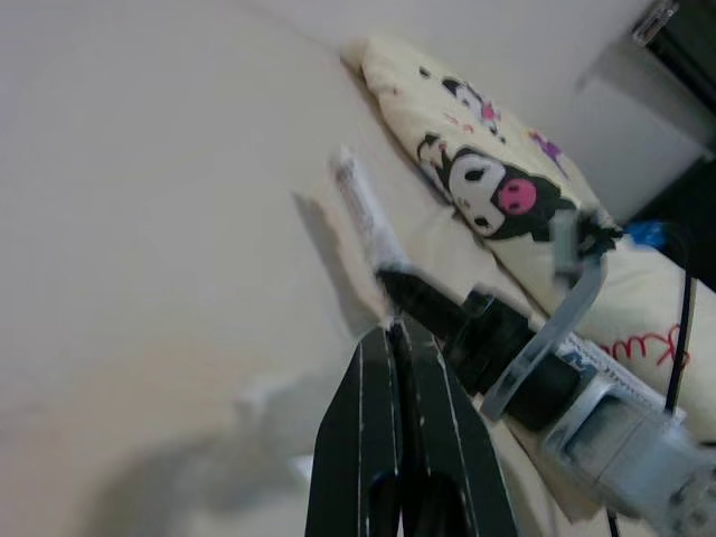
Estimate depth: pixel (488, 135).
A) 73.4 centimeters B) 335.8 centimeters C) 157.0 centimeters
A
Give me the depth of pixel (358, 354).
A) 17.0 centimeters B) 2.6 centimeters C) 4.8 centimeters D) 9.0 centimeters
D
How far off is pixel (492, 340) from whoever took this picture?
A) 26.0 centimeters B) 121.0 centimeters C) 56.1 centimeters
A
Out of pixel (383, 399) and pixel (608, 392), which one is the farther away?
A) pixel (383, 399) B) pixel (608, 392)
B
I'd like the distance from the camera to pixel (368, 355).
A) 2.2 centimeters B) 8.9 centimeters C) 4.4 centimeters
B
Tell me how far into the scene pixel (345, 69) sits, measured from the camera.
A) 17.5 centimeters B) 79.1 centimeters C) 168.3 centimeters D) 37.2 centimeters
B
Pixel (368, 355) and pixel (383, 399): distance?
1.4 centimeters
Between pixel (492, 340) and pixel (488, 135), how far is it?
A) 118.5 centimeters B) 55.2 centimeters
B
